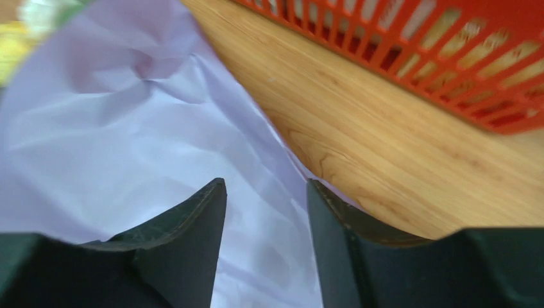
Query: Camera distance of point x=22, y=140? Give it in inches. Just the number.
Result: 7.2
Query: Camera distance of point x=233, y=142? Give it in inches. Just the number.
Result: 8.3
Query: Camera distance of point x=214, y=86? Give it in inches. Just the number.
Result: 8.3
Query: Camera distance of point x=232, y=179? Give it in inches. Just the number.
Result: 8.2
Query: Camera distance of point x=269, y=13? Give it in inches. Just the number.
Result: 10.8
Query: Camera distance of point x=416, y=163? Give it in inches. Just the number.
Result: 9.6
